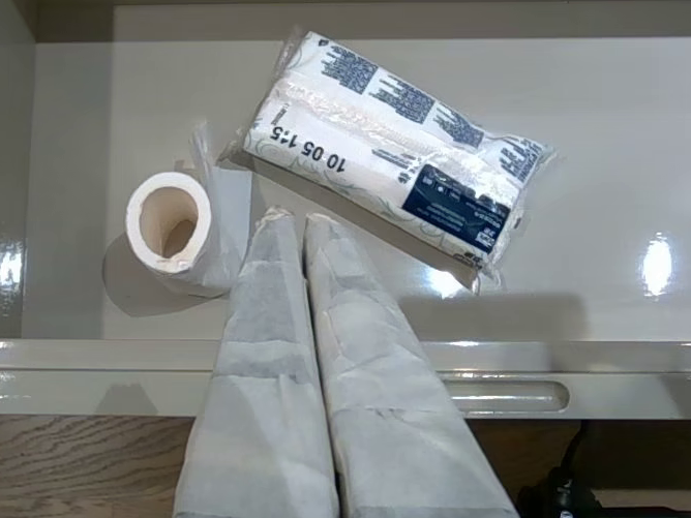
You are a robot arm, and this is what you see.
**Which one is farther, camera-wise: pixel 181,225 or pixel 591,320?**
pixel 591,320

**Quick sanity check: pixel 44,353 more than 50 centimetres out from the camera? Return a boolean.**
false

**Find the distance between pixel 18,18 and the camera.**
45.7 centimetres

**Of pixel 43,284 and pixel 614,10, which one is farther from the camera?**
pixel 614,10

**What is the distance between pixel 18,18 and pixel 614,10, measured point to point?**
45.3 centimetres

**Where along the depth axis is pixel 18,28, counting from the camera?**
45.7 centimetres

**How far is it from pixel 44,353 over to pixel 18,28?**
26.9 centimetres

